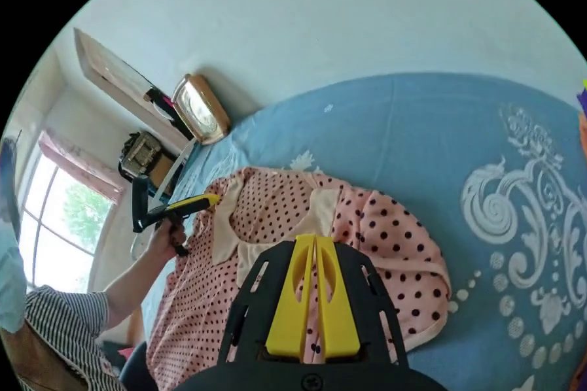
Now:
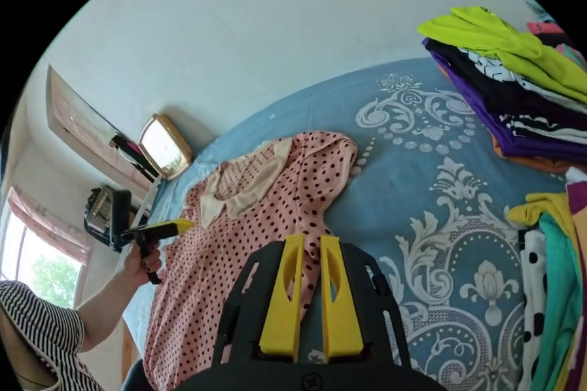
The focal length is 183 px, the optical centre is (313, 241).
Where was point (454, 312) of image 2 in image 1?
out of view
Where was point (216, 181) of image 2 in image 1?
[238, 190]
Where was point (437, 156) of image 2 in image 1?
[528, 367]
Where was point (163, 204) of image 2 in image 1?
[192, 174]
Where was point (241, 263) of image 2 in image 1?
hidden
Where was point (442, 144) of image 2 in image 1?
[547, 343]
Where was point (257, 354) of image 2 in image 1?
on the gripper
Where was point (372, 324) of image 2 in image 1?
on the gripper
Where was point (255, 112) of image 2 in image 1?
[309, 89]
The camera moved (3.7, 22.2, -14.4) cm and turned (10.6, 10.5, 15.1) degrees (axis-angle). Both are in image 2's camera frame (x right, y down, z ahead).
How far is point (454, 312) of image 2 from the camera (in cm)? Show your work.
Same point in image 1: out of view, so can't triangulate
Depth by eye ≈ 15.4 cm
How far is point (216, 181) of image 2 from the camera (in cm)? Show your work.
Same point in image 1: (238, 190)
Lens distortion: too large to triangulate
Depth by eye ≈ 56.6 cm
